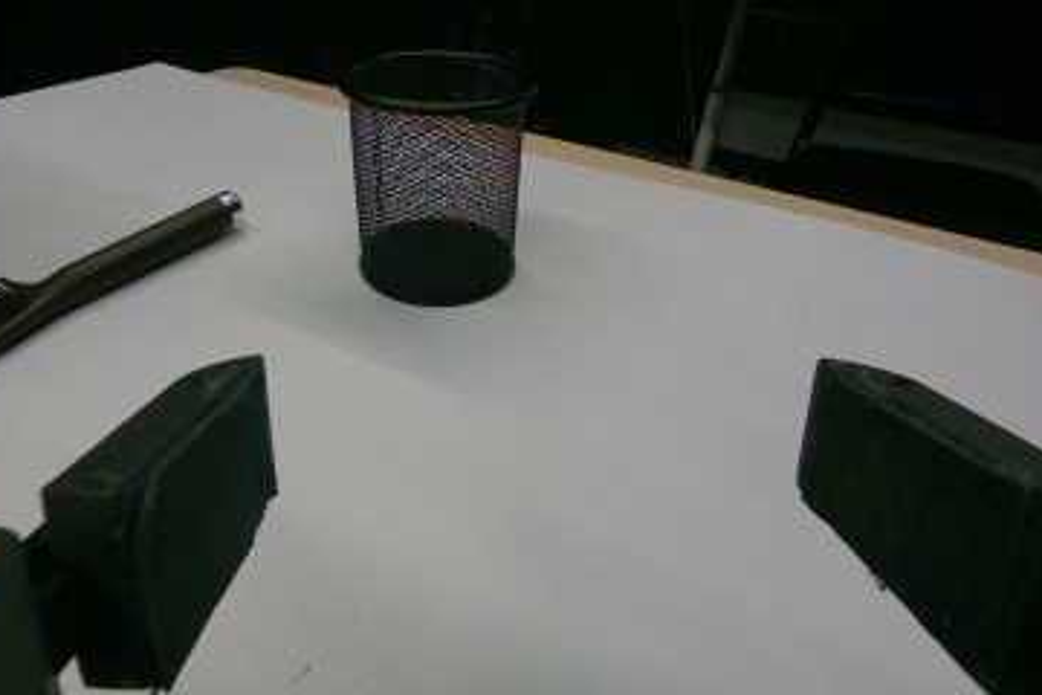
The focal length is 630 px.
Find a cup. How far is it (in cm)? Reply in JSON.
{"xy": [441, 204], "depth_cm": 27.7}
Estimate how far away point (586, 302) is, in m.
0.32
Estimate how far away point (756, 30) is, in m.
1.49
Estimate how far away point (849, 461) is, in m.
0.08
